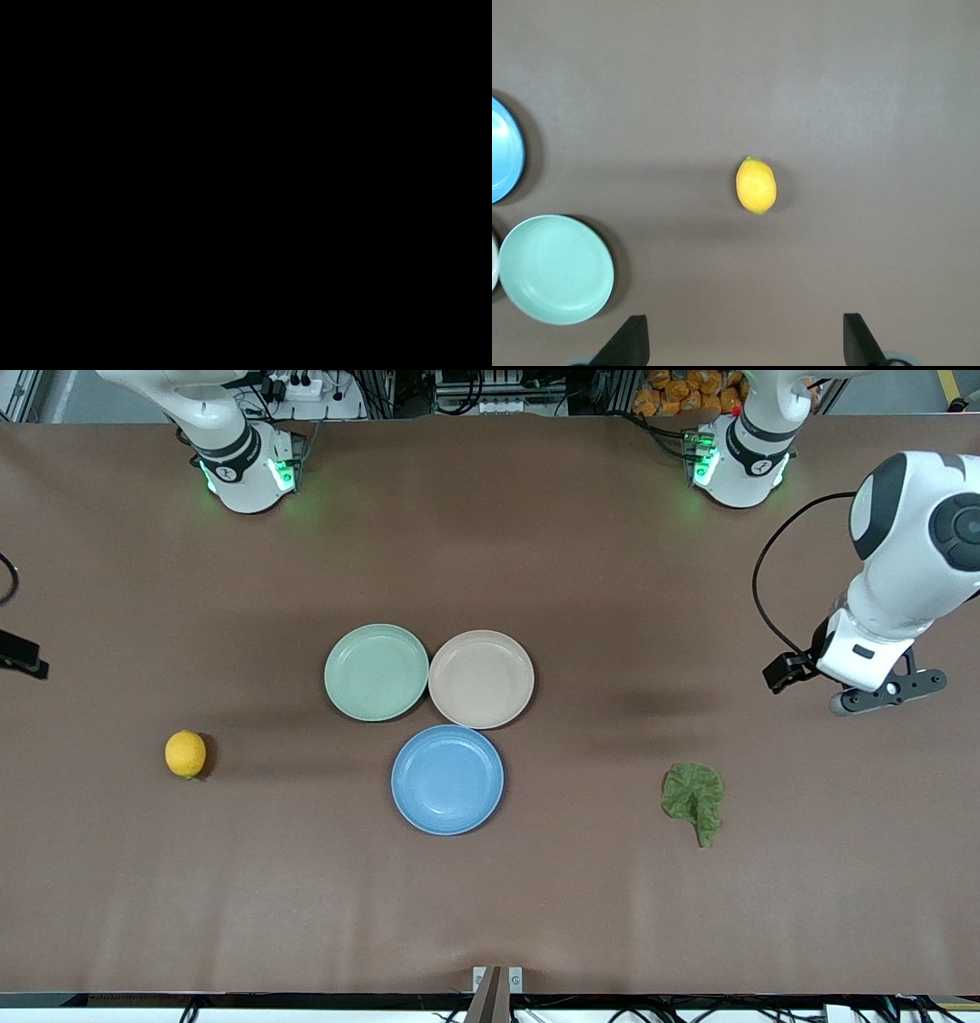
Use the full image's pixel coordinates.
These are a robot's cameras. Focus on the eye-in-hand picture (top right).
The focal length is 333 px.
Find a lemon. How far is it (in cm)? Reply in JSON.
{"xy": [756, 185], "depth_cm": 49.1}
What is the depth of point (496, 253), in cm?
56.2
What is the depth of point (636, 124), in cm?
53.4
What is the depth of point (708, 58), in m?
0.512
